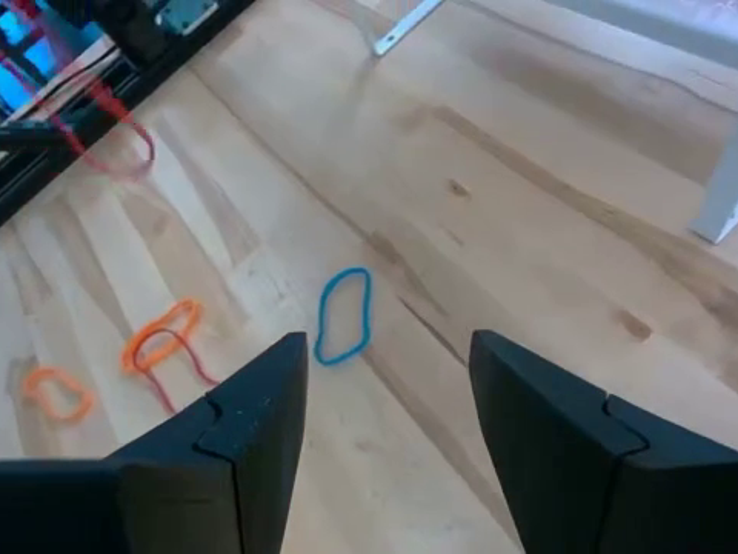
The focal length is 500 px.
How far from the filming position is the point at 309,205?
0.397 metres

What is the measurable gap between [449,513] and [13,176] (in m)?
0.584

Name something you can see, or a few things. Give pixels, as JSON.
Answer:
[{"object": "blue band", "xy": [343, 314]}]

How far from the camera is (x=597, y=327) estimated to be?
287 millimetres

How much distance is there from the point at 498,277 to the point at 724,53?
0.537 ft

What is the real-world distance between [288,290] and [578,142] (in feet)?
0.744

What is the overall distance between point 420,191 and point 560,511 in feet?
1.016

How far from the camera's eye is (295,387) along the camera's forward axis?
8.8 cm

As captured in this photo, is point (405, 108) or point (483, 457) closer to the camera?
point (483, 457)

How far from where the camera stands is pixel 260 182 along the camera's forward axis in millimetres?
427

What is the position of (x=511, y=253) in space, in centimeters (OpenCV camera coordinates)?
(9.1, -1.5, 32.3)

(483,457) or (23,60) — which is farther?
(23,60)

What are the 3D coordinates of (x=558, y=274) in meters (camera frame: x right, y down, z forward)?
(0.115, -0.002, 0.307)

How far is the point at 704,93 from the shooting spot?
1.066 ft

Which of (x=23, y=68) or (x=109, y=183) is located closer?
(x=109, y=183)

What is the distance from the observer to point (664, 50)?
34.9 centimetres

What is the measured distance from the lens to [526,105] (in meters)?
0.369

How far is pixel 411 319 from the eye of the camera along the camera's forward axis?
32.6cm
